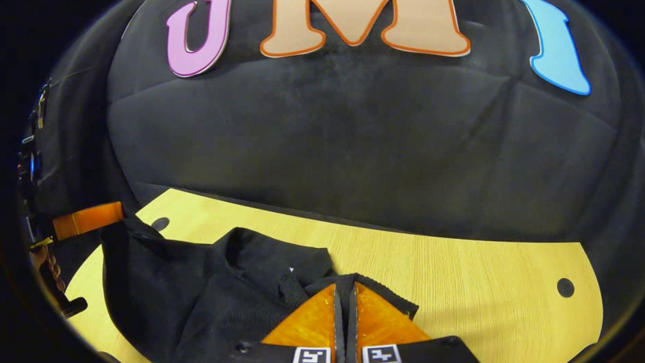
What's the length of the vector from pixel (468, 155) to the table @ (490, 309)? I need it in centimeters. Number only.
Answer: 27.6
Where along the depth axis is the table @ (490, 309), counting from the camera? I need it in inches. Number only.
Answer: 7.2
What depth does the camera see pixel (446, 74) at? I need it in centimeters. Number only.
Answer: 27.9
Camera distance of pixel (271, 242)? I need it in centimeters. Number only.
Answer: 34.2
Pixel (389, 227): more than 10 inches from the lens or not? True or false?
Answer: true
